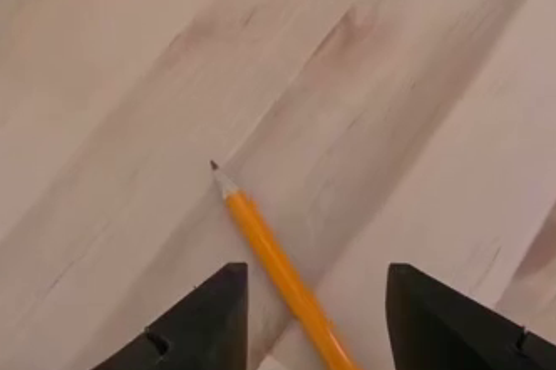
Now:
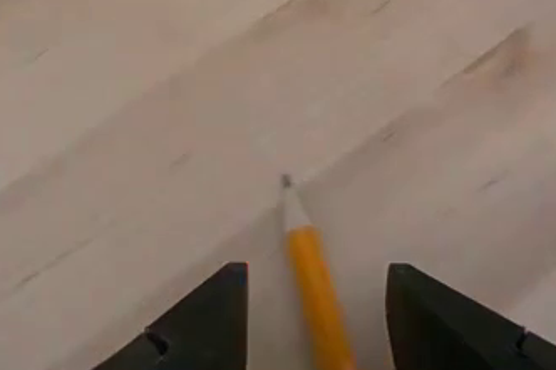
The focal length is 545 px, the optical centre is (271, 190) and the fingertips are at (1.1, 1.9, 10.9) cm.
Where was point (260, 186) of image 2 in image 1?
[196, 175]
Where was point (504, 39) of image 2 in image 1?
[338, 22]
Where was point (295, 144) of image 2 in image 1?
[213, 137]
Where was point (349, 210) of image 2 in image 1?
[264, 173]
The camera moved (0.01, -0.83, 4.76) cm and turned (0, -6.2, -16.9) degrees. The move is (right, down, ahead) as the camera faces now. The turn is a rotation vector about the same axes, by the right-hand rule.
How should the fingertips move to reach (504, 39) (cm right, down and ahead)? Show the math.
Match in image 1: (338, 22)
Lens distortion: small
Without the rotation = (338, 22) rotated by (0, 6.2, 16.9) degrees = (446, 54)
Parallax in x = 446 − 504 = -58 px
Pixels from centre = 446 − 271 = 175 px
Depth = (focal length × move right − pixels from centre × move ahead) / parallax = (545 × 0.01 − 175 × 4.76) / (-58) = (5.45 − 833) / (-58) = -827.55 / (-58) = 14.3 cm
Right of the camera = (x − centre x) × depth / focal length = (504 − 271) × 14.3 / 545 = 6.1 cm
Down from the camera = (y − centre y) × depth / focal length = (39 − 190) × 14.3 / 545 = -4.0 cm
Offset = (right, down, depth) − fingertips = (6.1, -4.0, 14.3) − (1.1, 1.9, 10.9) = (5.0, -5.9, 3.4) cm
If I closed now, would that point be between the fingertips? no
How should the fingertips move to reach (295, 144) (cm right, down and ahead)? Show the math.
Match in image 1: (213, 137)
Lens distortion: small
Without the rotation = (213, 137) rotated by (0, 6.2, 16.9) degrees = (289, 131)
Parallax in y = 131 − 144 = -13 px
Pixels from centre = 131 − 190 = -59 px
Depth = (focal length × move down − pixels from centre × move ahead) / parallax = (545 × (-0.83) − (-59) × 4.76) / (-13) = (-452.35 − (-280.84)) / (-13) = -171.51 / (-13) = 13.2 cm
Right of the camera = (x − centre x) × depth / focal length = (295 − 271) × 13.2 / 545 = 0.6 cm
Down from the camera = (y − centre y) × depth / focal length = (144 − 190) × 13.2 / 545 = -1.1 cm
Offset = (right, down, depth) − fingertips = (0.6, -1.1, 13.2) − (1.1, 1.9, 10.9) = (-0.5, -3.0, 2.3) cm
If I closed now, would that point be between the fingertips? no
